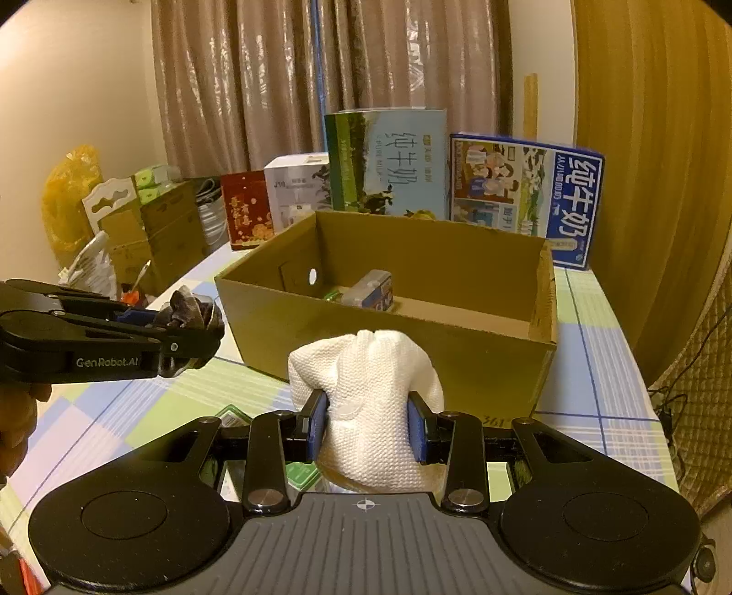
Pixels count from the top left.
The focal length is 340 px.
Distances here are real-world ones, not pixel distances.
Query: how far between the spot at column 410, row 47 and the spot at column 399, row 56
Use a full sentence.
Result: Going straight from the spot at column 410, row 47 to the spot at column 399, row 56 covers 6.9 cm.
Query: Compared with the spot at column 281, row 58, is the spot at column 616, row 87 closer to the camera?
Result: Yep
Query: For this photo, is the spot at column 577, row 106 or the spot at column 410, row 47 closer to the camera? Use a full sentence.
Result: Of the spot at column 410, row 47 and the spot at column 577, row 106, the one nearer the lens is the spot at column 577, row 106.
